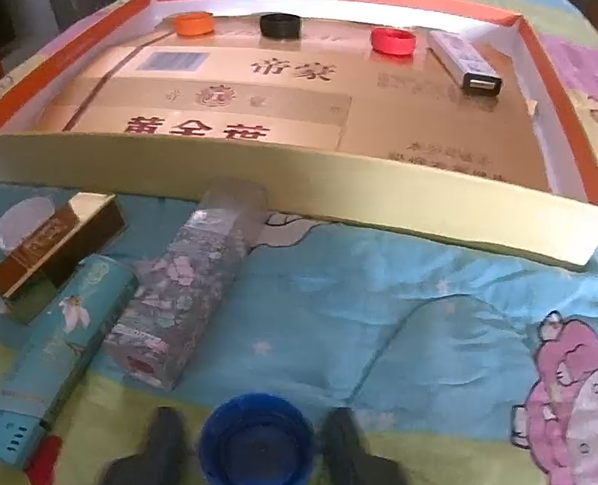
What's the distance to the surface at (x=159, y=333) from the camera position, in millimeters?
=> That's 126mm.
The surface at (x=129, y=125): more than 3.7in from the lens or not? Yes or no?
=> yes
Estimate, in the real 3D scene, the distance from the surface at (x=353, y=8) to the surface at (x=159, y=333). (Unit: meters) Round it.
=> Approximately 0.30m.
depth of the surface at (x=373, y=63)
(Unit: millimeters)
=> The depth is 264mm.
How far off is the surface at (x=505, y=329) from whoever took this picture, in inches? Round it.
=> That's 6in.
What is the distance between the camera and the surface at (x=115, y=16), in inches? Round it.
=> Around 12in.
